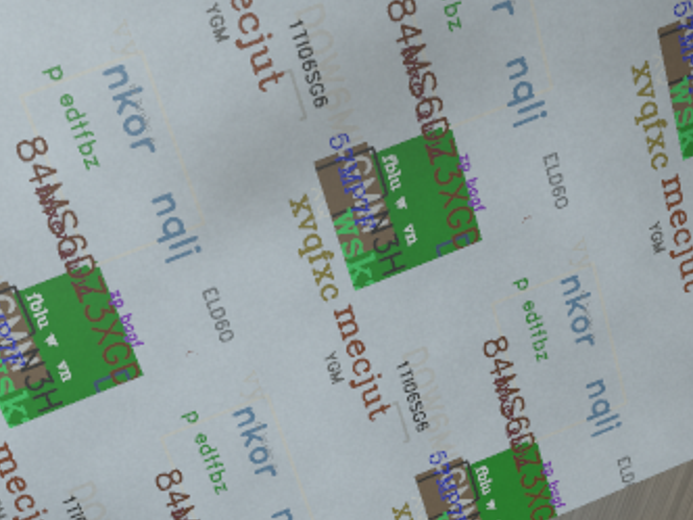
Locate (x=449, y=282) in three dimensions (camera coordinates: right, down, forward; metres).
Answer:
(0.020, 0.005, 0.221)

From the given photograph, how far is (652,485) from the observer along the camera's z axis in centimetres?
25.0

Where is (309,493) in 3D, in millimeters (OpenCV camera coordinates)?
(-7, 47, 226)

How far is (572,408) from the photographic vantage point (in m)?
0.238

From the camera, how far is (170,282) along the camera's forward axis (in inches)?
8.07

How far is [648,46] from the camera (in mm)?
219

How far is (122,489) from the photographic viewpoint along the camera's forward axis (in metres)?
0.214

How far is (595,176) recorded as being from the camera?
0.224 metres

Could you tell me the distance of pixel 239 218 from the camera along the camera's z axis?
0.673ft

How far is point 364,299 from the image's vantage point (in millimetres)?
217

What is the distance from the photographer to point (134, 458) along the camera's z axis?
21.3 cm
